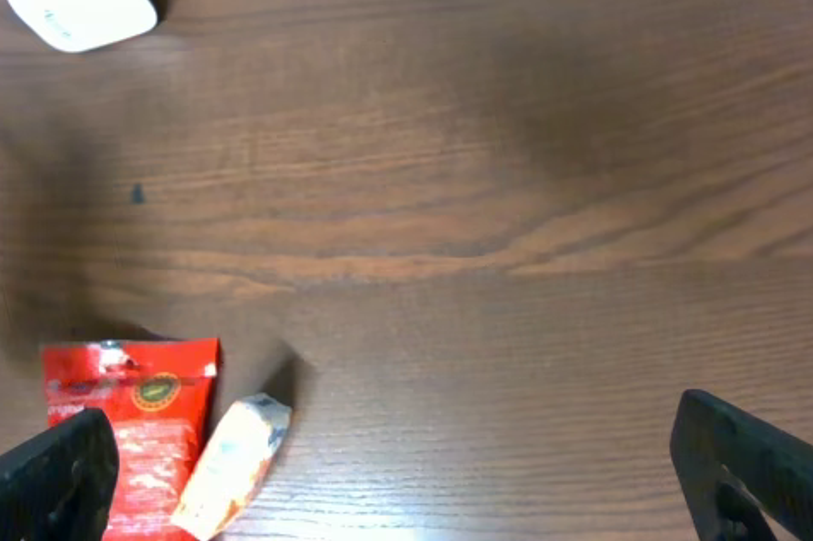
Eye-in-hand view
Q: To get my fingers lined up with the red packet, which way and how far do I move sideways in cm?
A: Left: 15.3cm.
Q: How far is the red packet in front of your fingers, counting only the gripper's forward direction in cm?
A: About 21.0cm.
